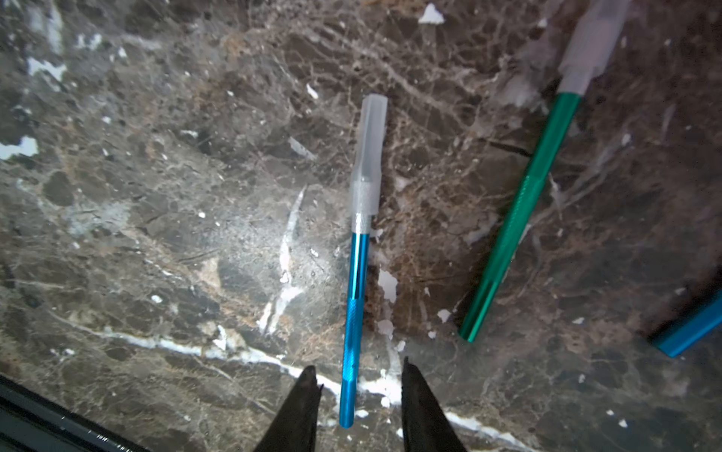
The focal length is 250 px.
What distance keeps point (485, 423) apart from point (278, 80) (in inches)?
6.92

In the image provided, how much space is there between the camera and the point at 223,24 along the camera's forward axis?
0.101 metres

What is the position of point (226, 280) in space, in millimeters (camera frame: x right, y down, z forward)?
(-64, 22, 126)

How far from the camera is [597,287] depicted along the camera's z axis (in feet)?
0.346

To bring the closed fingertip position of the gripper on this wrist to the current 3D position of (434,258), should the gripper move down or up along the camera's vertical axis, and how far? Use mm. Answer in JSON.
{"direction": "up", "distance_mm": 40}

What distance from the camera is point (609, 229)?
0.100 meters

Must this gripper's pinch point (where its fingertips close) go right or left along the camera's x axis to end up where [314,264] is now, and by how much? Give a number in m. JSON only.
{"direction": "left", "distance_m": 0.021}

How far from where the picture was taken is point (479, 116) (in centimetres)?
9.8

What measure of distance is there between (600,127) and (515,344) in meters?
0.088

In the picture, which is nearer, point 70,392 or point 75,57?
point 75,57

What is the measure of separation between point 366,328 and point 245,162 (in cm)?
9.0

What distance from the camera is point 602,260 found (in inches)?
4.06

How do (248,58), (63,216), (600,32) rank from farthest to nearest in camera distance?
1. (63,216)
2. (248,58)
3. (600,32)

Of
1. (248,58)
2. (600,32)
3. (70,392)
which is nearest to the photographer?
(600,32)

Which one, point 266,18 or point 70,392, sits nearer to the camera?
point 266,18

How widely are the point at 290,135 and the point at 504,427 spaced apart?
16.3 cm

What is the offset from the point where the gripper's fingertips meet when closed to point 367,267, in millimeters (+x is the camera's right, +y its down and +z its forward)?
(4, -35, 20)

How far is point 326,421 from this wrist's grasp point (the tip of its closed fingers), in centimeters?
6.3

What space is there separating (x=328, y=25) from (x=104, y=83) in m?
0.103

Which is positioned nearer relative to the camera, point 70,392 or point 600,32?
point 600,32

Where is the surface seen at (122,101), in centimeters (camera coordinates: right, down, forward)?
(-10.5, -5.4, 11.3)

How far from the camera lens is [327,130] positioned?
105mm

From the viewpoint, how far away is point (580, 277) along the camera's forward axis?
105 millimetres

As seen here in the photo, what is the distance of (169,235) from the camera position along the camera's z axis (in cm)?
12.4

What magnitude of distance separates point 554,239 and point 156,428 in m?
0.234

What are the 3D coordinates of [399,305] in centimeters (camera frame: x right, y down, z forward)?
(2.0, 3.2, 11.8)

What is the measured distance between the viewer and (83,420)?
0.520ft
